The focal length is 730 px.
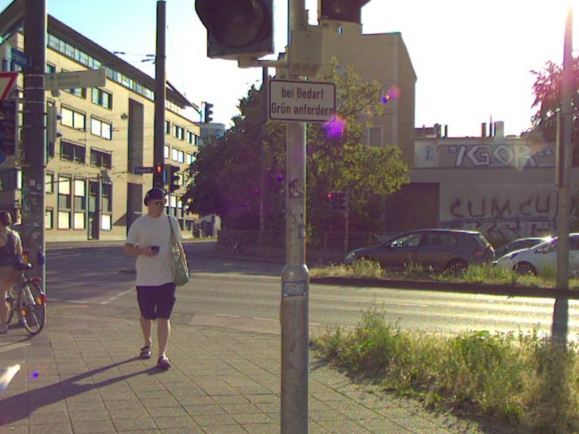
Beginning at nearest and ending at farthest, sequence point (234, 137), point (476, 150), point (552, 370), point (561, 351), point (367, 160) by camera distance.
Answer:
point (552, 370)
point (561, 351)
point (367, 160)
point (234, 137)
point (476, 150)

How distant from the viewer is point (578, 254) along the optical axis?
74.0ft

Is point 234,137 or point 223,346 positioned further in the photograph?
point 234,137

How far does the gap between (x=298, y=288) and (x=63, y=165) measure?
64.9 metres

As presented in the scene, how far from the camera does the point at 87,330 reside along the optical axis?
928cm

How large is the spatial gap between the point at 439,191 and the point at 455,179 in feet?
3.63

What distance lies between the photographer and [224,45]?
157 inches

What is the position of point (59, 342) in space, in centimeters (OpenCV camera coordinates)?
(-272, 142, 835)

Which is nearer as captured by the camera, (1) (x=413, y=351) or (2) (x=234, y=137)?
(1) (x=413, y=351)

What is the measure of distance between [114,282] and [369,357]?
31.6 feet

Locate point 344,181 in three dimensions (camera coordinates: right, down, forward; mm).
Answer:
(2521, -1623, 35483)

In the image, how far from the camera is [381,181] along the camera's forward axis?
42.9 meters

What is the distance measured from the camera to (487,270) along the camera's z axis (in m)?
17.6

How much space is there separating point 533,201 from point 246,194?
53.4 feet

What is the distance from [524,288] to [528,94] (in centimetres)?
6422

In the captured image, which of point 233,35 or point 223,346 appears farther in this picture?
point 223,346

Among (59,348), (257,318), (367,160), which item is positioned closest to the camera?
(59,348)

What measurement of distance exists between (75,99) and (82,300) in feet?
228

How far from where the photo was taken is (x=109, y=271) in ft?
61.2

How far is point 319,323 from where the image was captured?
1018 cm

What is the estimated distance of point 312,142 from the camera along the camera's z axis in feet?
116

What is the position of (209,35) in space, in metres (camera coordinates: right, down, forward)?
(-0.46, -0.99, 4.12)

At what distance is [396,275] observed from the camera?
691 inches
